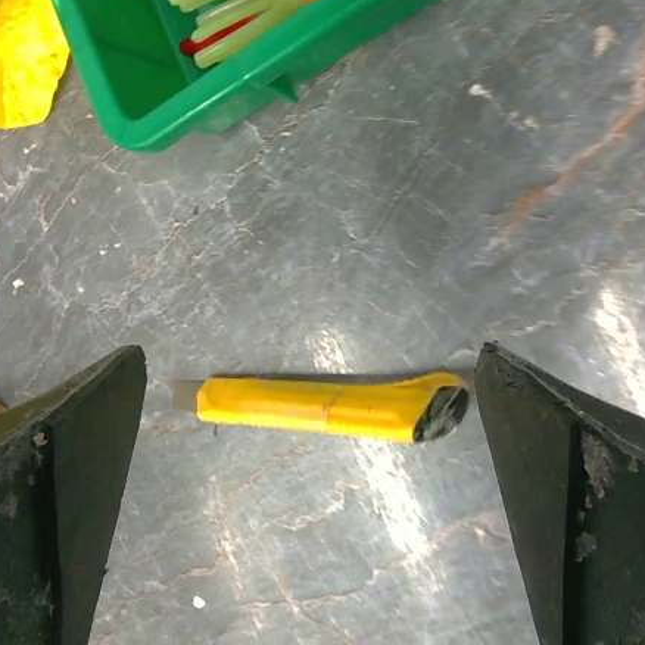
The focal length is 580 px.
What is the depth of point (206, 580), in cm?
30.1
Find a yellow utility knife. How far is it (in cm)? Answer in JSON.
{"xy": [420, 408], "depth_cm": 23.0}
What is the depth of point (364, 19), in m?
0.214
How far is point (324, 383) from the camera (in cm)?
26.2
